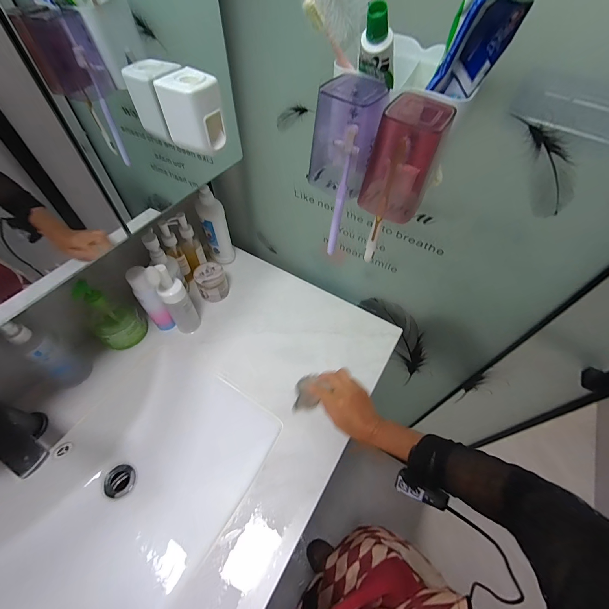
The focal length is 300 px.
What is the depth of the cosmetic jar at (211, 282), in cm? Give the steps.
Edge pixels: (204, 263), (220, 301)
Physical span across the view ≈ 9.3 cm
Span in the image = sqrt((220 - 204)^2 + (301 - 263)^2) = 41 px
Distance = focal length * physical span / span in the image = 300 * 9.3 / 41 = 68.0 cm
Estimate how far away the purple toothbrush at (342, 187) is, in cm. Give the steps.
Edge pixels: (340, 139), (333, 254)
Physical span across the view ≈ 15.4 cm
Span in the image = sqrt((340 - 333)^2 + (254 - 139)^2) = 115 px
Distance = focal length * physical span / span in the image = 300 * 15.4 / 115 = 40.2 cm
